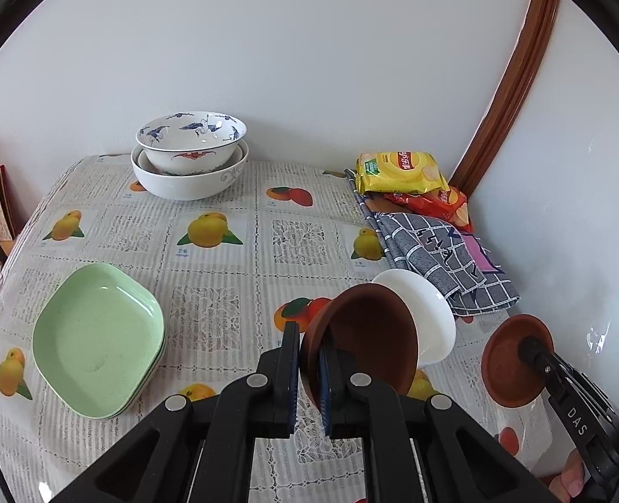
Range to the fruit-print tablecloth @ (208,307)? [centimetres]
About 26.8 cm
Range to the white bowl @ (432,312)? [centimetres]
About 29.8 cm
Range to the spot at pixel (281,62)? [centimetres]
About 39.5 cm
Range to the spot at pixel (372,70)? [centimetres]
About 43.3 cm
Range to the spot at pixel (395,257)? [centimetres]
About 37.9 cm
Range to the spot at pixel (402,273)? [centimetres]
About 30.7 cm
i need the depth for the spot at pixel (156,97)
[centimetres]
About 37.6 cm
